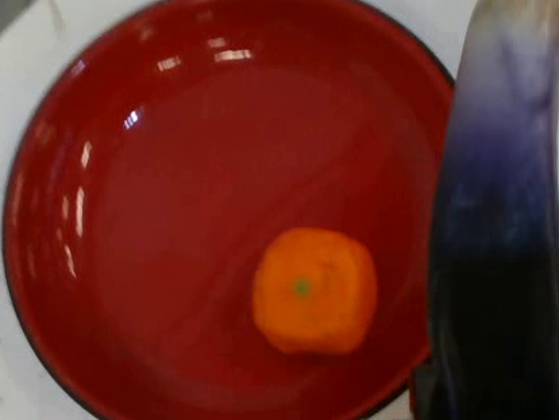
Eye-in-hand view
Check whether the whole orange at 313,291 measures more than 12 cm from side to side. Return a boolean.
False

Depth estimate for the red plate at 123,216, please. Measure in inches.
About 17.4 in from the camera.

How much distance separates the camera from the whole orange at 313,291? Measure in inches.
I'd estimate 14.7 in.

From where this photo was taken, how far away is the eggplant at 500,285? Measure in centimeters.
The depth is 15.0 cm.

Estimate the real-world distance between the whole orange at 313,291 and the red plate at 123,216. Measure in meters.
Approximately 0.132 m.

